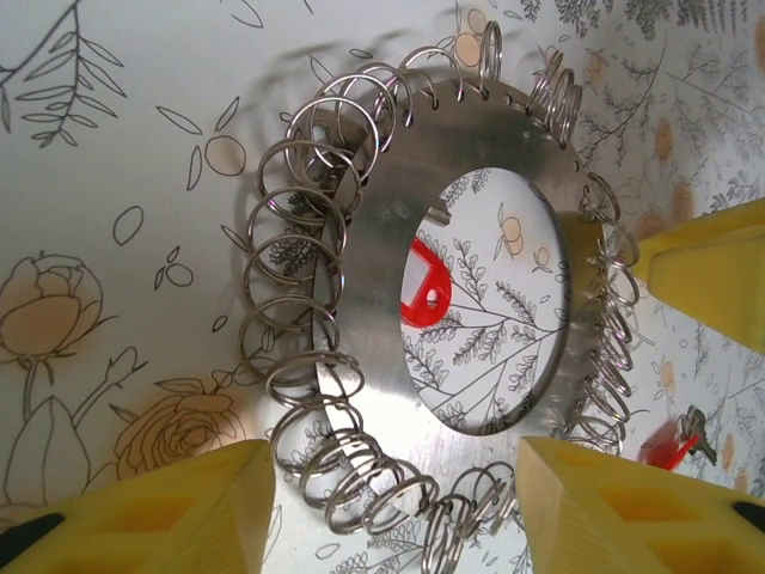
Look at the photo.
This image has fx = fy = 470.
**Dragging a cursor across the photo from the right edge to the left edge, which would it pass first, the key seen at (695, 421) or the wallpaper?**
The key

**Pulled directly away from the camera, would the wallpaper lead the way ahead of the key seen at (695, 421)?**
No

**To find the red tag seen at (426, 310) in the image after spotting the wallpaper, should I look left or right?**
Right

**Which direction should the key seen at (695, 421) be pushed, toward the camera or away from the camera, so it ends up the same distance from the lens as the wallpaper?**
Toward the camera

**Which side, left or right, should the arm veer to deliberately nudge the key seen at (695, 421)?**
Right

